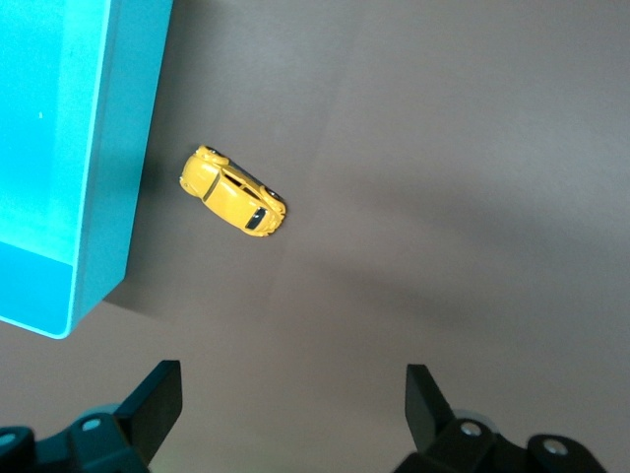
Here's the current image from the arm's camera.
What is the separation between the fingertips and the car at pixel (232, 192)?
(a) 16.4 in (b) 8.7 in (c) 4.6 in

b

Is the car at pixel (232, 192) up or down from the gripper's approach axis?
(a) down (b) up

b

